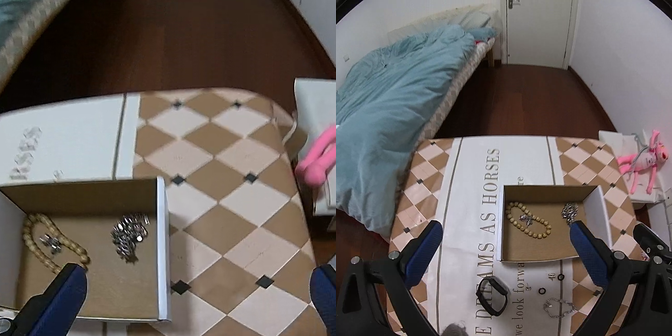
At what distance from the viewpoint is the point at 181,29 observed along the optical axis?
52.46 inches

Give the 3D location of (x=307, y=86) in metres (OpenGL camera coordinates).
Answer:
(0.411, 0.254, -0.740)

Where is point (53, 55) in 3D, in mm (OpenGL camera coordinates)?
(-607, 588, -1296)

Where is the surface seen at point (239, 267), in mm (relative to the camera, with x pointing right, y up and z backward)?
(70, -99, -260)

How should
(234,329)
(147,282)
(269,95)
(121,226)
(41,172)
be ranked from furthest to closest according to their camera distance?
(269,95) > (41,172) > (121,226) > (147,282) > (234,329)

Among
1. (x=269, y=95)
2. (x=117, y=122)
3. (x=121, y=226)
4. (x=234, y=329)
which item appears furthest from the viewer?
(x=269, y=95)

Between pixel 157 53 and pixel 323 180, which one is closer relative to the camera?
pixel 323 180

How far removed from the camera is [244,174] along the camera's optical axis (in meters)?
0.318

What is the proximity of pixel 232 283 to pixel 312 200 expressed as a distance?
484 mm

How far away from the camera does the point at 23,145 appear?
0.371 metres

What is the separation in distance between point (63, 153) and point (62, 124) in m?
0.053

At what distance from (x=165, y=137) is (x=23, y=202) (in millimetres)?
190

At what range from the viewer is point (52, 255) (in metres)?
0.279

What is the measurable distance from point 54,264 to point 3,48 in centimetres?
58.1

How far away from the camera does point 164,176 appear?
0.325 metres

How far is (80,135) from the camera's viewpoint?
370 millimetres

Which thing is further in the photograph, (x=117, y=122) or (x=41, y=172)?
(x=117, y=122)

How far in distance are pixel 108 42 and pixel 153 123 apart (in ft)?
3.763

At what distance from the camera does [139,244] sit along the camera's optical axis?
280 mm

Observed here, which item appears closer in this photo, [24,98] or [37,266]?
[37,266]

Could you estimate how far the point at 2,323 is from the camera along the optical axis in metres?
0.064

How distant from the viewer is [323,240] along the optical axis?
681mm

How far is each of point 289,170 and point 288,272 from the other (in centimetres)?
12.8
